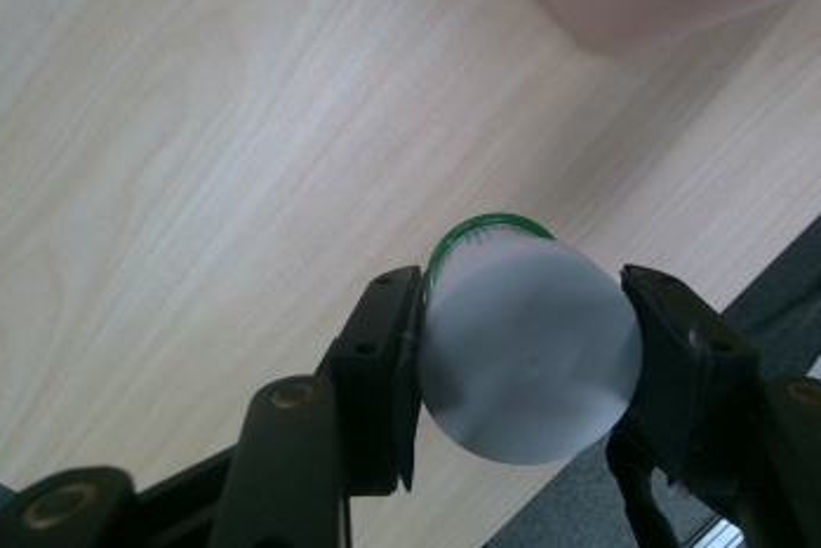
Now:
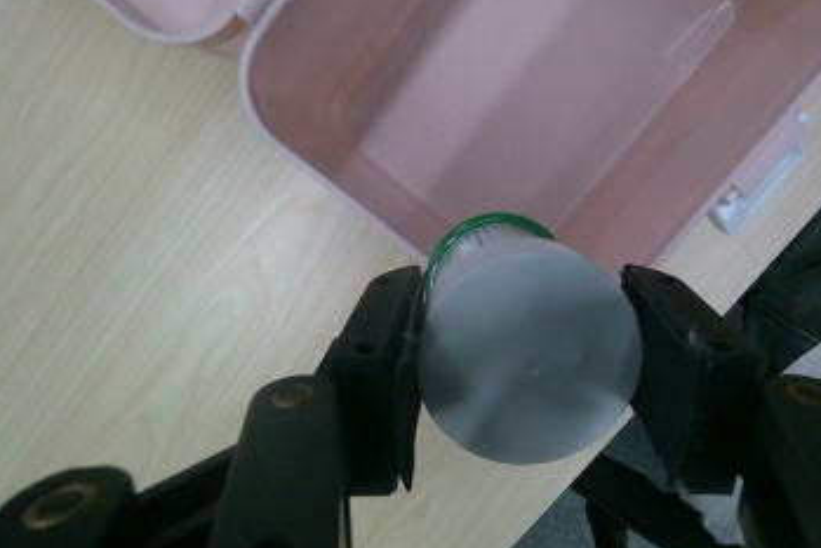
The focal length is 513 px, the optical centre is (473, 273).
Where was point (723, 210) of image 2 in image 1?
out of view
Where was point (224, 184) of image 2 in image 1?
out of view
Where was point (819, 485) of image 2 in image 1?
on the gripper
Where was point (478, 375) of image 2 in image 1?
moved
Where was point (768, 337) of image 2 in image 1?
out of view
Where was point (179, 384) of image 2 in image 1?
[103, 203]
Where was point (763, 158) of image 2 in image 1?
out of view
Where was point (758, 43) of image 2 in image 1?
out of view
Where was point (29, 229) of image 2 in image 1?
out of view
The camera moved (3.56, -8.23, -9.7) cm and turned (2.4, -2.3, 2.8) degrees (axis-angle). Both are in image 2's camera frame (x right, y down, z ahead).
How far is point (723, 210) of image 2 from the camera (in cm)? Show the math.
Match in image 1: out of view, so can't triangulate
Depth: about 19.6 cm
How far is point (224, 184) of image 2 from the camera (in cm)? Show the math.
Match in image 1: out of view, so can't triangulate
Depth: about 29.3 cm
